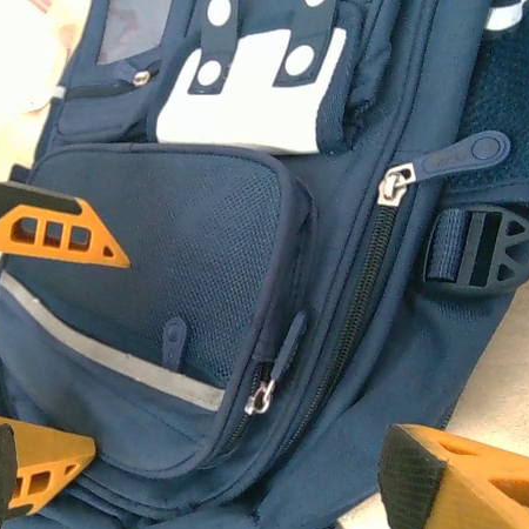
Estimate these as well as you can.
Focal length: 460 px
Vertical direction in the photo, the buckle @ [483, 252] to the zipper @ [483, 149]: up.
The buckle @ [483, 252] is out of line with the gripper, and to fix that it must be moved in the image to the left.
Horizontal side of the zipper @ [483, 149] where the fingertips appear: left
